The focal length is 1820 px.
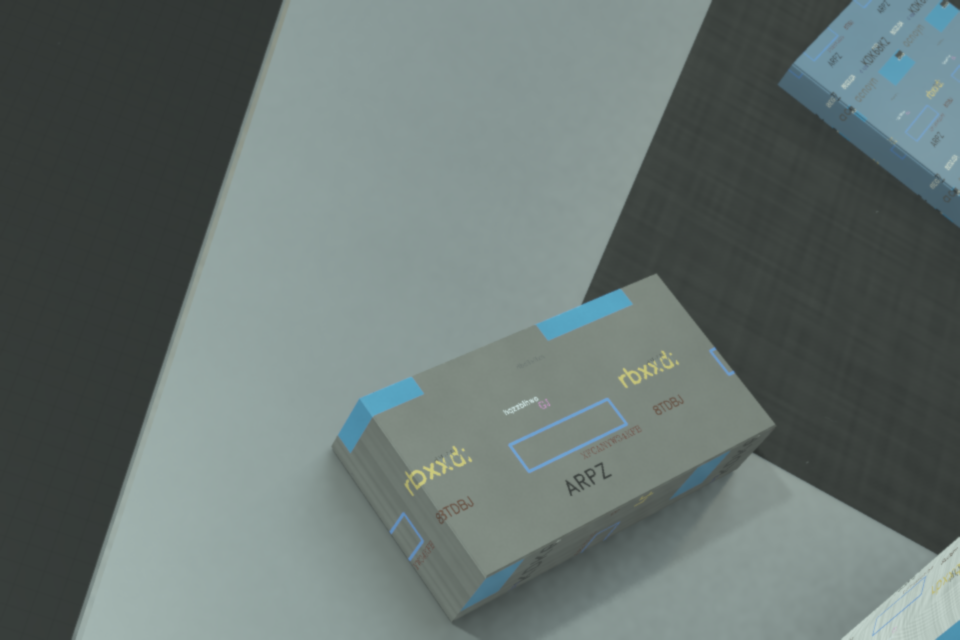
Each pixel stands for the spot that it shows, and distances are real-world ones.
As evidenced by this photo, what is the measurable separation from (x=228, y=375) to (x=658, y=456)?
17.7cm

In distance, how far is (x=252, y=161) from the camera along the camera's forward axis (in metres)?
0.803

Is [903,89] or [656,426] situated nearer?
[656,426]

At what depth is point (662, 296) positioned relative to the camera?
79.5 centimetres

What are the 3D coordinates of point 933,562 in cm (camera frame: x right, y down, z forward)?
(15.8, 8.5, 63.5)

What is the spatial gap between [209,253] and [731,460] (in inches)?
9.39

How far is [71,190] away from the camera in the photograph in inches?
69.84

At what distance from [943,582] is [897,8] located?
501mm

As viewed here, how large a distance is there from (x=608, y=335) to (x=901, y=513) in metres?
0.169

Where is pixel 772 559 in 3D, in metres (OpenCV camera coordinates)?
(0.126, 0.103, 0.781)

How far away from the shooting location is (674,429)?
752mm

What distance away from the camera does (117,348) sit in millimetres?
1686

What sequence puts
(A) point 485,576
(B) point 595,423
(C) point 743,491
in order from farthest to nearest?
(C) point 743,491 > (B) point 595,423 > (A) point 485,576

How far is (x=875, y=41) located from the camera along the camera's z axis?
39.49 inches

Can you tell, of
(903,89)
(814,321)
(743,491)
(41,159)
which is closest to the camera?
(743,491)

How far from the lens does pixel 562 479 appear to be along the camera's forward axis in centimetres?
71.5

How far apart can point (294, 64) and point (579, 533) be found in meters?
0.275

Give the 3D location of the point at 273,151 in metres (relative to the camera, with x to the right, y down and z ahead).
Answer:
(-0.092, -0.075, 0.811)

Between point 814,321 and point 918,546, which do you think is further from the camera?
point 814,321

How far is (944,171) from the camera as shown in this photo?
0.958 m

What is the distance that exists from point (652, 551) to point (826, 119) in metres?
0.314

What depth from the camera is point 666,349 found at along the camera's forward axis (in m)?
0.777

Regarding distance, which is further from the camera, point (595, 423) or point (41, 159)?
point (41, 159)
